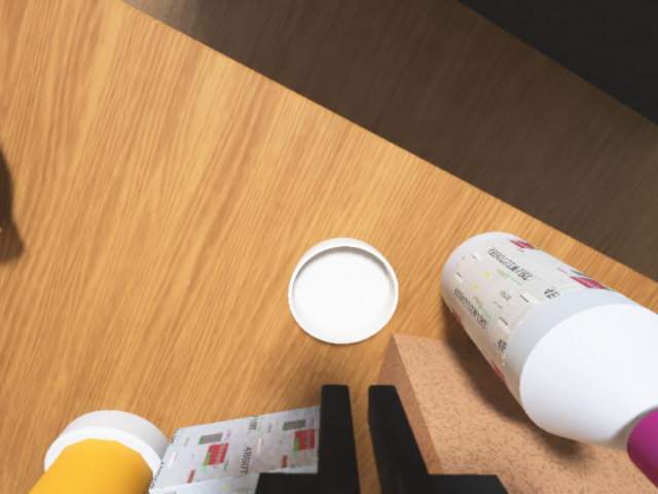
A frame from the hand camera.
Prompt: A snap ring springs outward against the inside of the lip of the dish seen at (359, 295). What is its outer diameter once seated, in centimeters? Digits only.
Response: 6.9

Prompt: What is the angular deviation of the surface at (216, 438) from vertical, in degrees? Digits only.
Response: 0

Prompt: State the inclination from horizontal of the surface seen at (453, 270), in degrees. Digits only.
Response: 90

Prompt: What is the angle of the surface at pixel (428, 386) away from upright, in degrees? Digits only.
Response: 0

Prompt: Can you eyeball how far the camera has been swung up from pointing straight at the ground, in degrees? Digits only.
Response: 18

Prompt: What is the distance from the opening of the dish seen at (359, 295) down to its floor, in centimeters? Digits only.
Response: 1.6

